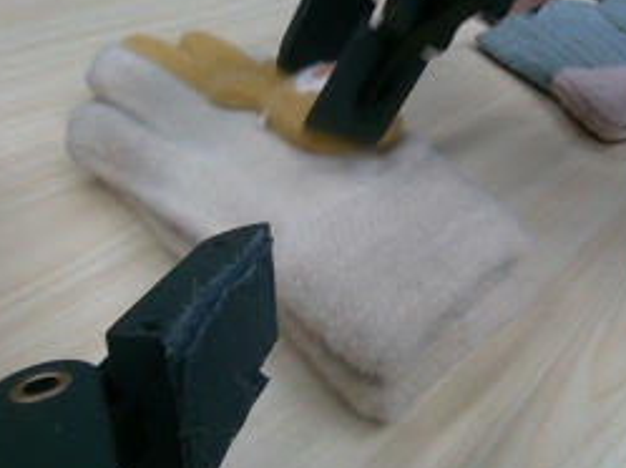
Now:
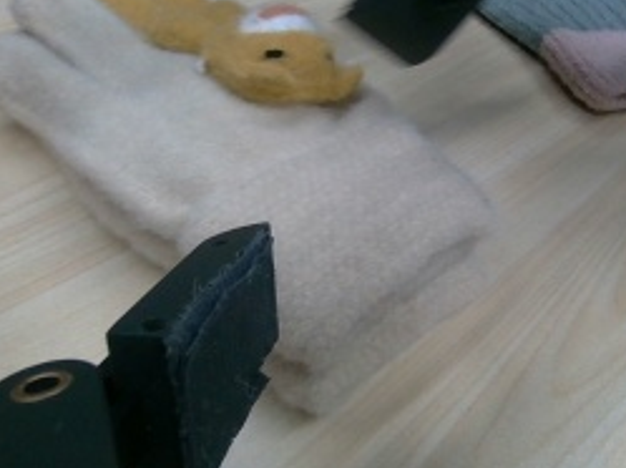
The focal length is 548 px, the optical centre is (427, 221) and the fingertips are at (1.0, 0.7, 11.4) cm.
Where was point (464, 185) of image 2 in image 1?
[502, 213]
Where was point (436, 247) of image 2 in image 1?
[484, 269]
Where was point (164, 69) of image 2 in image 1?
[230, 126]
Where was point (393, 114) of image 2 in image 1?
[432, 155]
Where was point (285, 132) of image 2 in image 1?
[342, 175]
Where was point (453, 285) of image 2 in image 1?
[497, 303]
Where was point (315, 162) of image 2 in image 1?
[371, 200]
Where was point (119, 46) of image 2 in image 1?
[187, 108]
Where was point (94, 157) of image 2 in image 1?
[181, 206]
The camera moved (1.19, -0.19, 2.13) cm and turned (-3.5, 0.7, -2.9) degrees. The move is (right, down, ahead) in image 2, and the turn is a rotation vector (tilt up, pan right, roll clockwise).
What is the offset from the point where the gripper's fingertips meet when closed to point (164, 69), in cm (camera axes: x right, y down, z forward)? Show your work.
In image 1: (230, 126)
Lens distortion: small
Without the rotation = (230, 126) rotated by (3.5, -0.7, 2.9) degrees = (226, 80)
Parallax in x = 226 - 164 = 62 px
Pixels from centre = 226 - 427 = -201 px
Depth = (focal length × move right - pixels from centre × move ahead) / parallax = (548 × 1.19 - (-201) × 2.13) / 62 = (652.12 - (-428.13)) / 62 = 1080.25 / 62 = 17.4 cm
Right of the camera = (x - centre x) × depth / focal length = (164 - 427) × 17.4 / 548 = -8.4 cm
Down from the camera = (y - centre y) × depth / focal length = (69 - 221) × 17.4 / 548 = -4.8 cm
From the fingertips = (right, down, depth) - fingertips = (-8.4, -4.8, 17.4) - (1.0, 0.7, 11.4) = (-9.4, -5.5, 6.0) cm
Between the fingers? no
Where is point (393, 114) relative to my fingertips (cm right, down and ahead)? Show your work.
In image 1: (432, 155)
Lens distortion: small
Without the rotation = (432, 155) rotated by (3.5, -0.7, 2.9) degrees = (430, 121)
Parallax in x = 430 - 393 = 37 px
Pixels from centre = 430 - 427 = 3 px
Depth = (focal length × move right - pixels from centre × move ahead) / parallax = (548 × 1.19 - 3 × 2.13) / 37 = (652.12 - 6.39) / 37 = 645.73 / 37 = 17.5 cm
Right of the camera = (x - centre x) × depth / focal length = (393 - 427) × 17.5 / 548 = -1.1 cm
Down from the camera = (y - centre y) × depth / focal length = (114 - 221) × 17.5 / 548 = -3.4 cm
From the fingertips = (right, down, depth) - fingertips = (-1.1, -3.4, 17.5) - (1.0, 0.7, 11.4) = (-2.1, -4.1, 6.1) cm
Between the fingers? no
